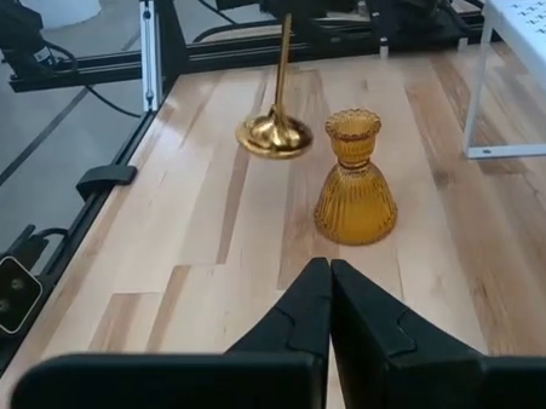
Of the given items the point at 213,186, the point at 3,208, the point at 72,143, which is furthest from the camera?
the point at 72,143

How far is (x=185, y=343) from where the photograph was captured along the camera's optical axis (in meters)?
0.266

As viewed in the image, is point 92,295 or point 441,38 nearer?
point 92,295

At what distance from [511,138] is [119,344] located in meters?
0.385

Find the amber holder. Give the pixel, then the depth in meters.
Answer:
(355, 180), 0.298 meters

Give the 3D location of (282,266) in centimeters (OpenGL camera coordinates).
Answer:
(0.8, -4.8, -30.1)

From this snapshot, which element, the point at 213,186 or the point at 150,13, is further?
the point at 150,13

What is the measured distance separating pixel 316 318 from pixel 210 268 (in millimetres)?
250

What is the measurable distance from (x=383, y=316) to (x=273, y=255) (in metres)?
0.243

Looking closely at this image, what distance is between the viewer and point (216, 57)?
59.0cm

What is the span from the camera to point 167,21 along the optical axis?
0.556 metres

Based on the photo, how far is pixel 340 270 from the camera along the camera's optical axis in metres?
0.093

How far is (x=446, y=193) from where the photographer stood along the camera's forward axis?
1.081 ft

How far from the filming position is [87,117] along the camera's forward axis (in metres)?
2.334

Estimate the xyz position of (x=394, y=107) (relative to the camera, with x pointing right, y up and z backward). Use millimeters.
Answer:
(139, 111, -444)

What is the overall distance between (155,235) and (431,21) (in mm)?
463

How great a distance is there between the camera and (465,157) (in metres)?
0.360

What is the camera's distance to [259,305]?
27.8 cm
